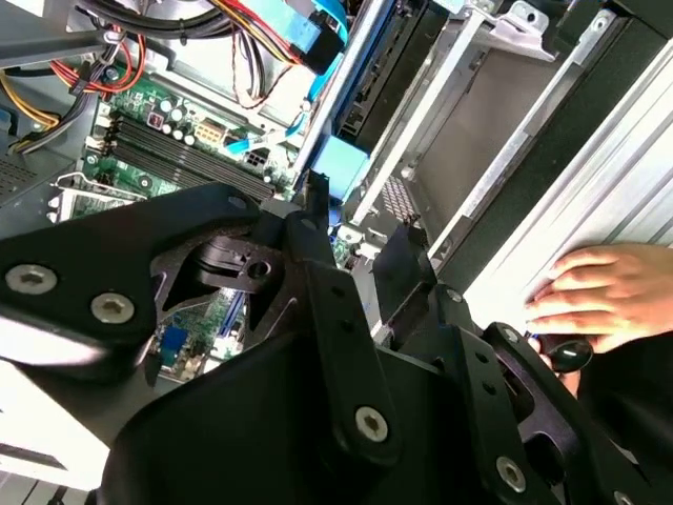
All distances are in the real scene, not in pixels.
distance from the point at (39,23) to the point at (209,264) ... 20.6 cm.
farther of the point at (159,369) and the point at (380,59) ... The point at (159,369).
dist the point at (159,369) to the point at (394,464) ... 38.1 cm.
the point at (434,29)–the point at (380,59) distance ... 2.5 cm.
